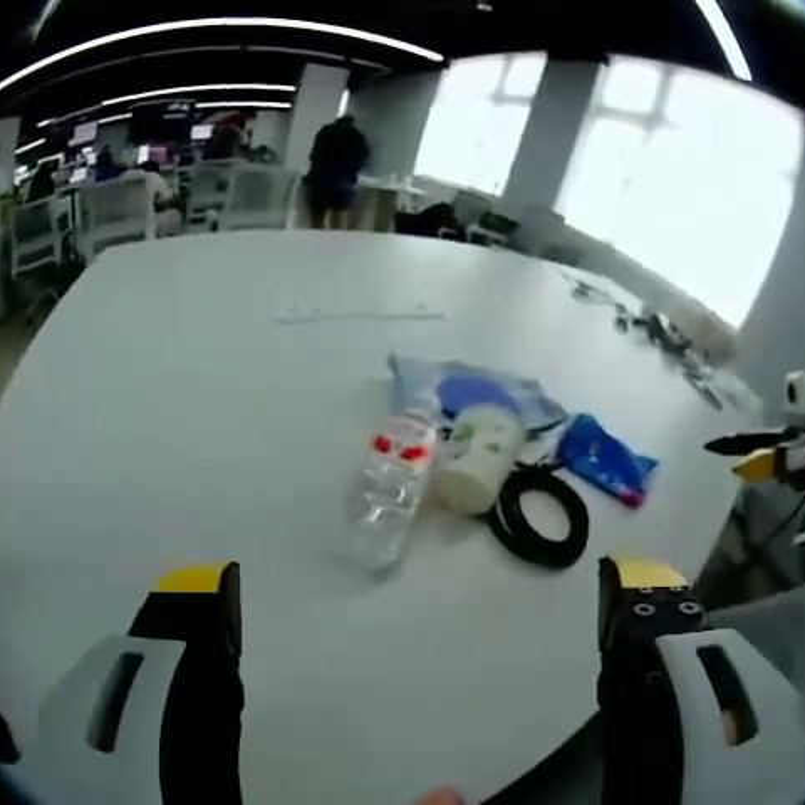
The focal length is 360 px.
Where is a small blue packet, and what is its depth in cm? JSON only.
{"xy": [587, 451], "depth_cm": 39.4}
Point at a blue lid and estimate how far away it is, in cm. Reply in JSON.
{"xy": [462, 393], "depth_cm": 41.9}
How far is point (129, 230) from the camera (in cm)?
152.6
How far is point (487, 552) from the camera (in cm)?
27.7
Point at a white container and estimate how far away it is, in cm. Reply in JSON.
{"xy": [487, 440], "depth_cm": 29.2}
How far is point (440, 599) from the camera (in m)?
0.237
